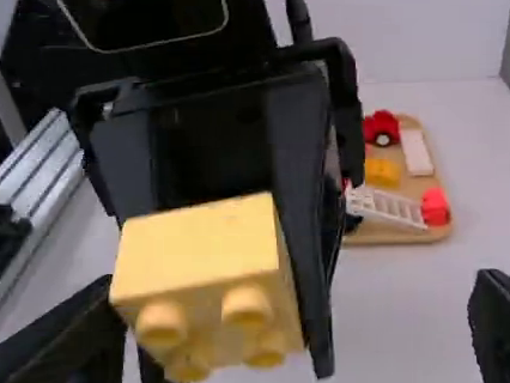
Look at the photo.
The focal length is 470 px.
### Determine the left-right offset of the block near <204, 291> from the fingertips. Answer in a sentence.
The lateral shift required before the jaws line up with the block near <204, 291> is 1.8 centimeters left.

